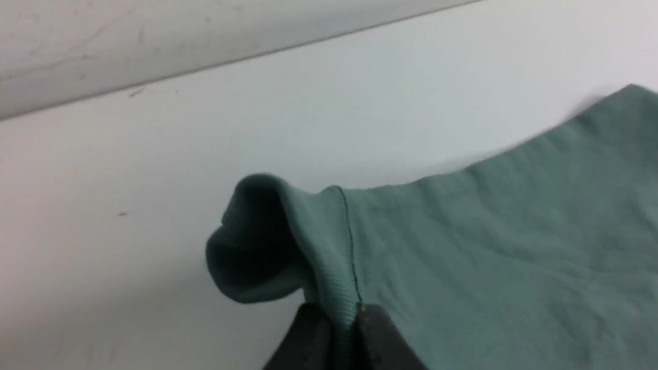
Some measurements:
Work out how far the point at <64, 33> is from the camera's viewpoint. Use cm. 27.1
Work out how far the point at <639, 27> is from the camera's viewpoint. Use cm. 43.4
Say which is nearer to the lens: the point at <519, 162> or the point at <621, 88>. point at <519, 162>
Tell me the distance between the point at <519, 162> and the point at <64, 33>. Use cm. 25.0
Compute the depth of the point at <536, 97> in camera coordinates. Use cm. 36.4
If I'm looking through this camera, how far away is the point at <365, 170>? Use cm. 30.4
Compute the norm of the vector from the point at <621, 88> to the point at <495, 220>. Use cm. 17.1
